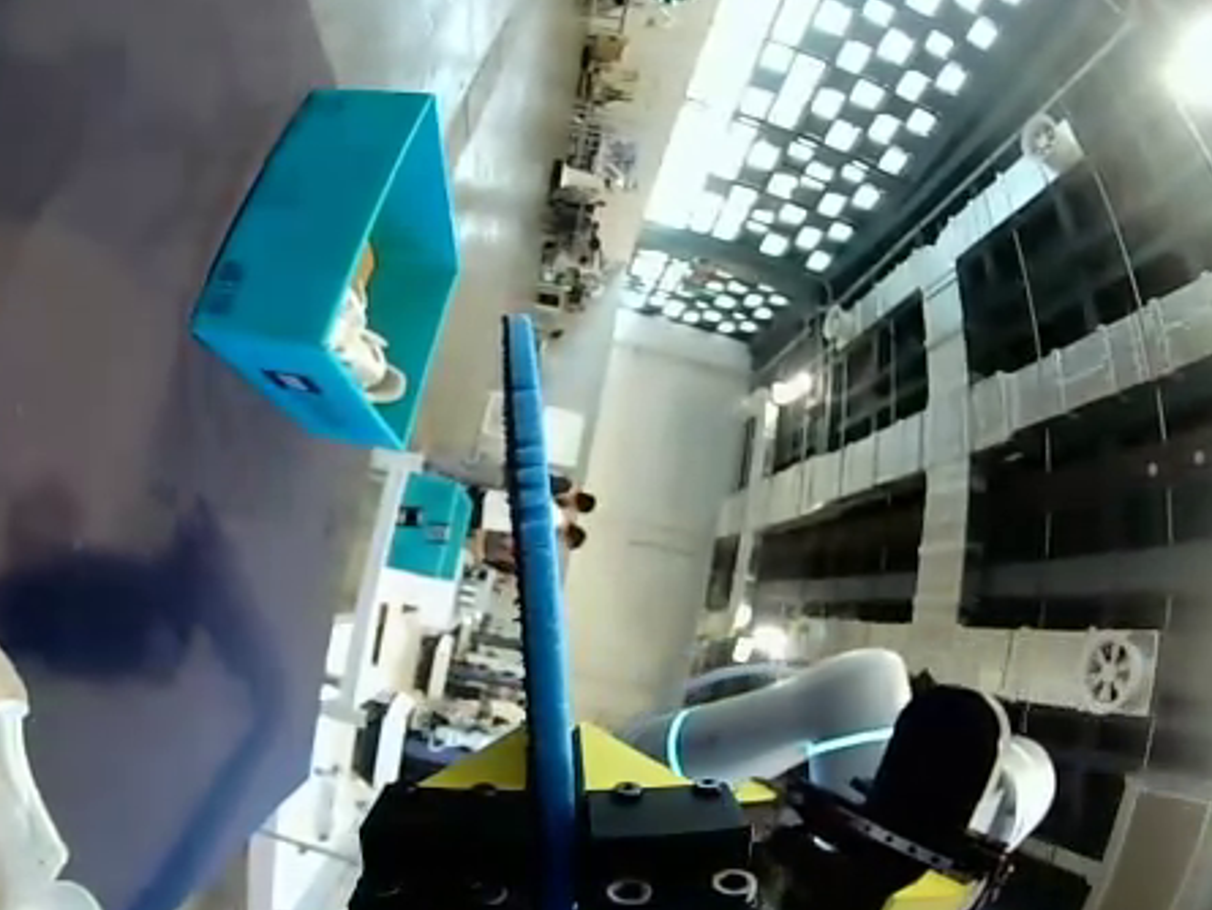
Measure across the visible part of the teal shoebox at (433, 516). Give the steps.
Actual size ≈ 27.6 cm
Endpoints: (422, 572), (442, 479)
Apparent size = √((442 - 422)² + (572 - 479)²) = 95 px
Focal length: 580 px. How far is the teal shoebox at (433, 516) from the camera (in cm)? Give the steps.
Distance from the camera = focal length × actual size / apparent size = 580 × 27.6 / 95 = 168.5 cm
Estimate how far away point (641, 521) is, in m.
8.020
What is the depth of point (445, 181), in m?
0.597
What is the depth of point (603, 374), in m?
8.172
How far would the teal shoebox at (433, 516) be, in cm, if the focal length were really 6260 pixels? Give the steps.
Distance from the camera = focal length × actual size / apparent size = 6260 × 27.6 / 95 = 1818.7 cm
